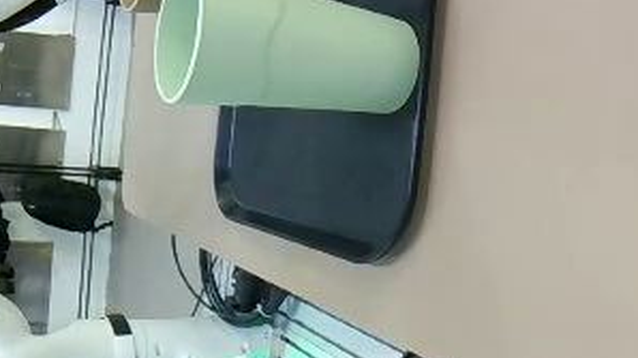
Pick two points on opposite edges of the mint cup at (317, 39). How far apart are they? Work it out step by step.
True size ≈ 17.1 cm
Edge pixels: (157, 33), (416, 44)
Size in the image = √((416 − 157)² + (44 − 33)²) = 259 px
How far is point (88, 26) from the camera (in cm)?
432.5
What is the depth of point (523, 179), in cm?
40.5
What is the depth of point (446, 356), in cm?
46.3
